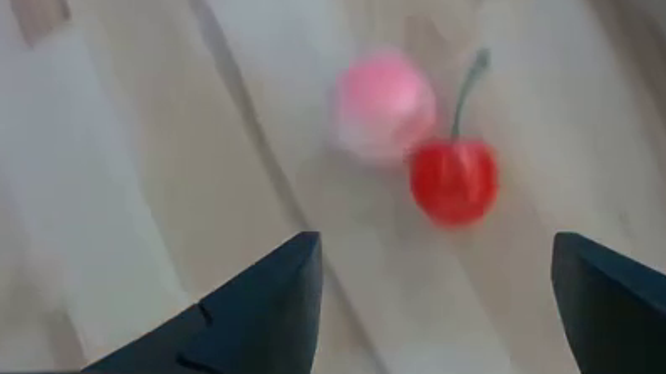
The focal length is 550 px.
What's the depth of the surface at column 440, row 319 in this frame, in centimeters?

16.5 cm.

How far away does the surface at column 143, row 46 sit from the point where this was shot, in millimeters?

205 mm.

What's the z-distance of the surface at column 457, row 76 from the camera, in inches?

6.6 in.

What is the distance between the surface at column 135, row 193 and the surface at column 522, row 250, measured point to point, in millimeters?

133 mm.

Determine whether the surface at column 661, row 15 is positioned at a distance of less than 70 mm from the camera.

Nope.

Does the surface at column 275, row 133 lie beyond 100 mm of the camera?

Yep.

